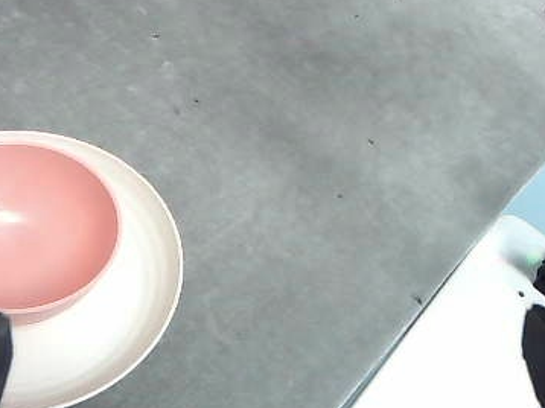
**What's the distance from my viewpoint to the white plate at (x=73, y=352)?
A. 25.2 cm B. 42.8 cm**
B

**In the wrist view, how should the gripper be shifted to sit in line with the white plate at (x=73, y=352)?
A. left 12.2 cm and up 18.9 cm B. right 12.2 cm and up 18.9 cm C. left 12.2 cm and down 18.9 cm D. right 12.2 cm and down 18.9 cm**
C

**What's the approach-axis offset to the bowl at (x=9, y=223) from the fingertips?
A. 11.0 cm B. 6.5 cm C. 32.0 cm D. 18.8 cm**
C

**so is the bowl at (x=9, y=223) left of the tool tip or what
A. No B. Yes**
B

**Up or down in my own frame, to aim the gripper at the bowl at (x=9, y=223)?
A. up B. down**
B

